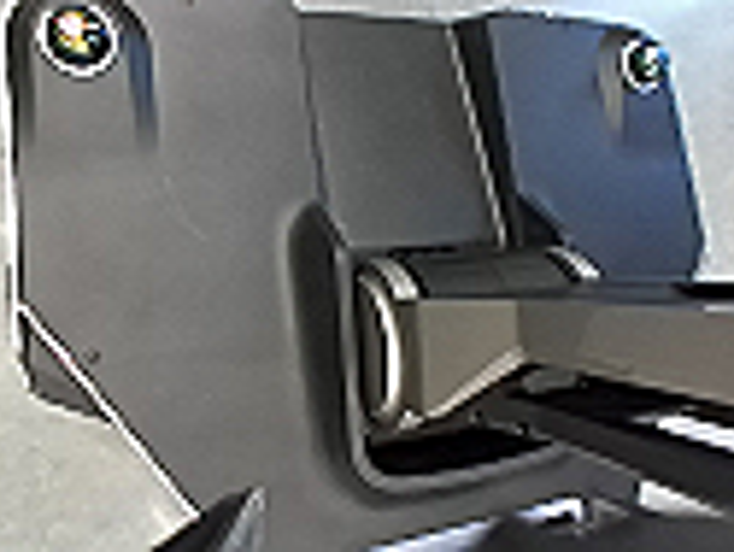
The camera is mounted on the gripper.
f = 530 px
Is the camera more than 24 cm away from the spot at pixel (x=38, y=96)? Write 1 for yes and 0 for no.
1
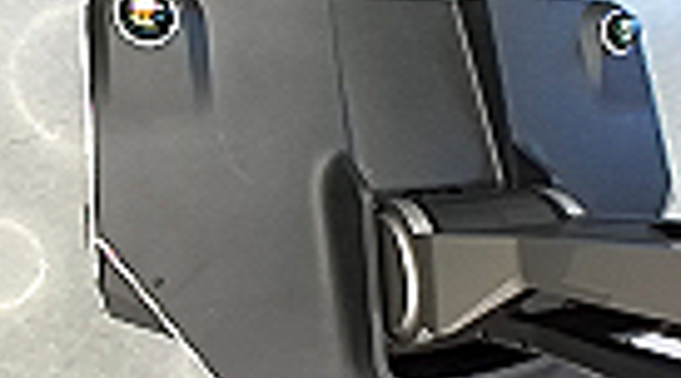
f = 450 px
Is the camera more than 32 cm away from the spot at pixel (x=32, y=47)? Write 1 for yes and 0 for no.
1
